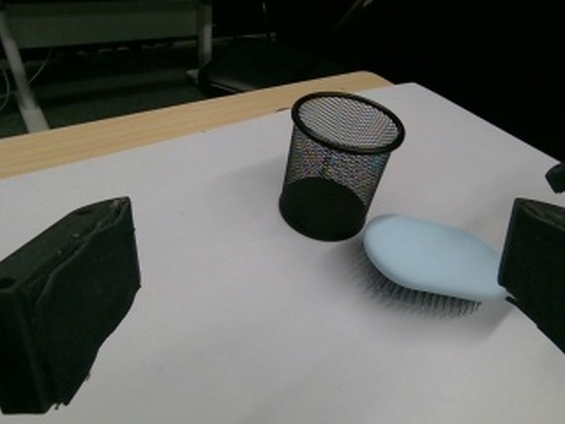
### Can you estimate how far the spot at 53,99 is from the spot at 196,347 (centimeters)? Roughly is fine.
171cm

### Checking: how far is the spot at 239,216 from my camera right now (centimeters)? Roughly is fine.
34cm

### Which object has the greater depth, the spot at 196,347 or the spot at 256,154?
The spot at 256,154

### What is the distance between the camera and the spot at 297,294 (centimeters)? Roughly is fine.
29cm

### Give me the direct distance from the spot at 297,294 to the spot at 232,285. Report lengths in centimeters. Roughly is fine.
5cm

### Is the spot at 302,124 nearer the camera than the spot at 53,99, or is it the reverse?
The spot at 302,124

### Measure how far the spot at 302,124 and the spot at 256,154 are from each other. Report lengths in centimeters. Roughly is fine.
14cm

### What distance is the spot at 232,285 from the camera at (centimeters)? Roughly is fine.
29cm

